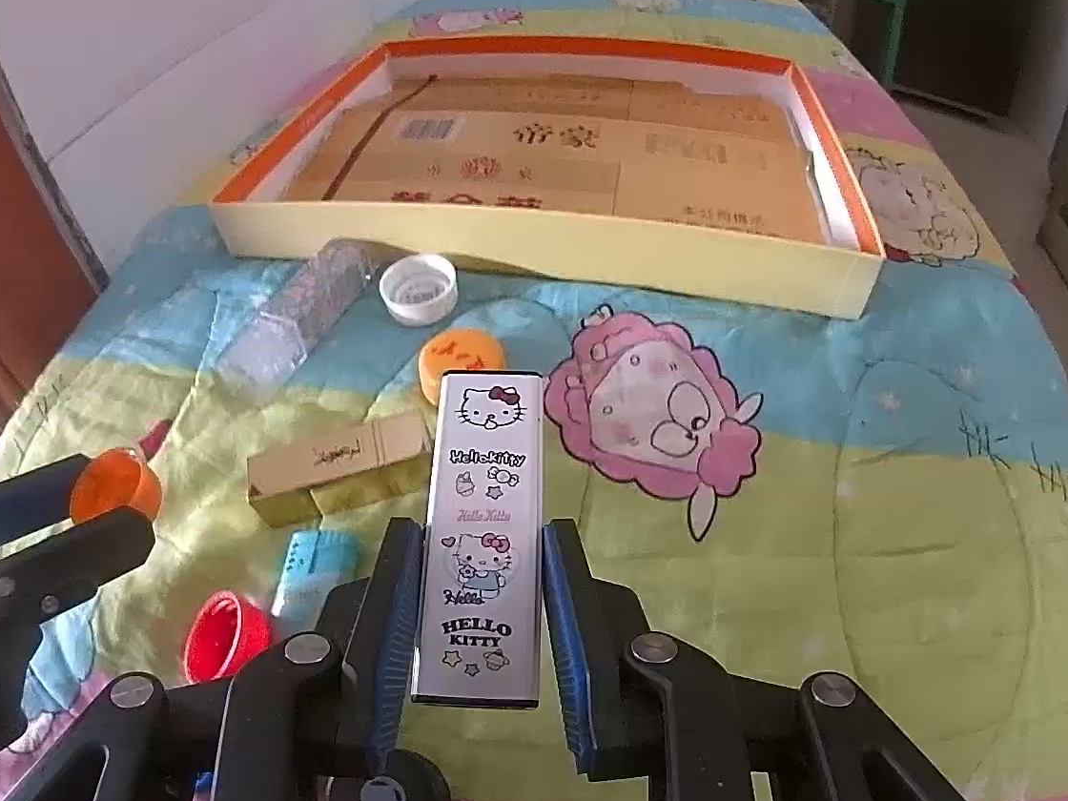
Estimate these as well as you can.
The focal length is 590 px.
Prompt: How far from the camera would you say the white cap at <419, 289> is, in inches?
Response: It's about 9.2 in away.

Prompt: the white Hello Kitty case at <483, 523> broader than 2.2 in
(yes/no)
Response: no

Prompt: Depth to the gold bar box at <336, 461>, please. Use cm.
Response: That's 17.4 cm.

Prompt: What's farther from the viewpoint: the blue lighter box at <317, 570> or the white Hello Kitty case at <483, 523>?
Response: It would be the blue lighter box.

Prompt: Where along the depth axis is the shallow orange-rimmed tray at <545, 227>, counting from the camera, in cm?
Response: That's 21.7 cm.

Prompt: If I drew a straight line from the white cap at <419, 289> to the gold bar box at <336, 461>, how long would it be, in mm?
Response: Roughly 89 mm.

